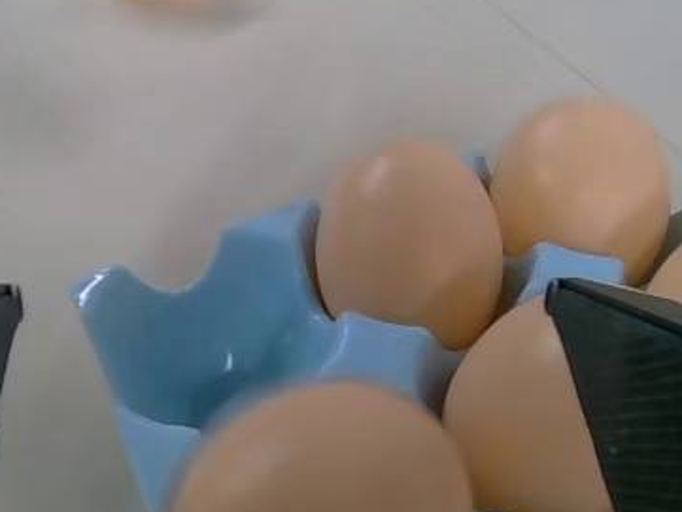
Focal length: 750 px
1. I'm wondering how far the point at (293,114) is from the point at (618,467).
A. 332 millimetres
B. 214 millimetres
B.
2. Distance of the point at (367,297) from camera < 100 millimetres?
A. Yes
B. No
B.
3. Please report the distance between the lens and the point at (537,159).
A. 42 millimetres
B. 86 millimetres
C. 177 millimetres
C.
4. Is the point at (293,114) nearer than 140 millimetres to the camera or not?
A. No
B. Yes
A.
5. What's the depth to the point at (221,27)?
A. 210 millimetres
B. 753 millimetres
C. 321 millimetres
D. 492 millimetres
C.
